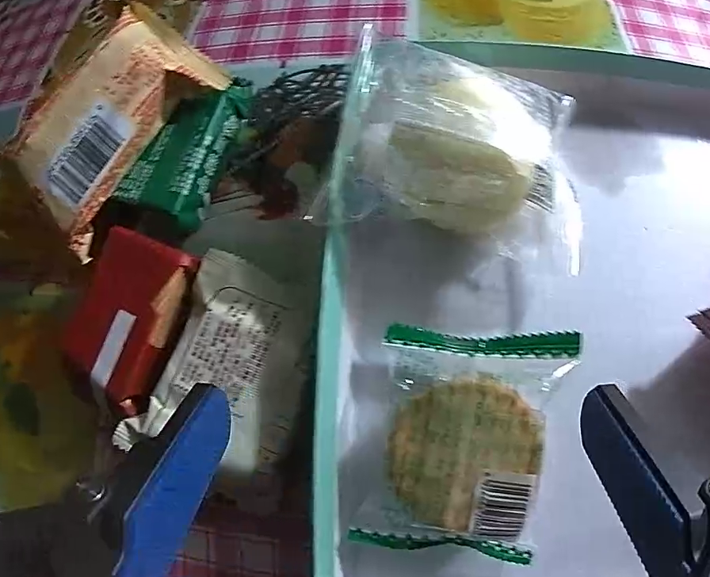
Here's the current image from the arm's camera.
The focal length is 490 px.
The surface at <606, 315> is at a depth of 17 cm.
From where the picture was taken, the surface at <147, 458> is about 8 cm away.
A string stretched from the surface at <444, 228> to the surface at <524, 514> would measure 11 cm.
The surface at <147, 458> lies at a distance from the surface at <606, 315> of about 16 cm.
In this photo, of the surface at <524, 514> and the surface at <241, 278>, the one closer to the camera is the surface at <524, 514>.
